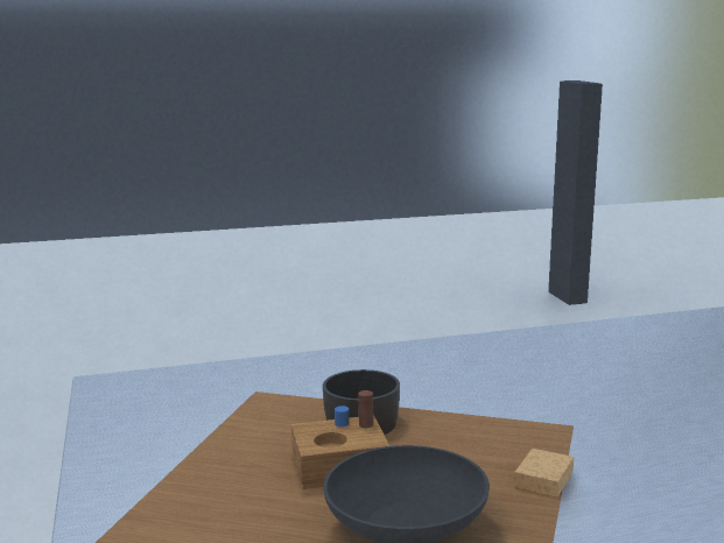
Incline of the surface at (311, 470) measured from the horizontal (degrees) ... 90°
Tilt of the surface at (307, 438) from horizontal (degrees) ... 0°
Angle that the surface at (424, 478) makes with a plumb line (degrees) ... 48°
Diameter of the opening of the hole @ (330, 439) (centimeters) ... 4 cm
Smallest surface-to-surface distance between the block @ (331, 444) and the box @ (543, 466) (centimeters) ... 15 cm
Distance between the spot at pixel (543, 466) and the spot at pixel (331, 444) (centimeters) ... 25 cm
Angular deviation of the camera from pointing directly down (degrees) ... 74°
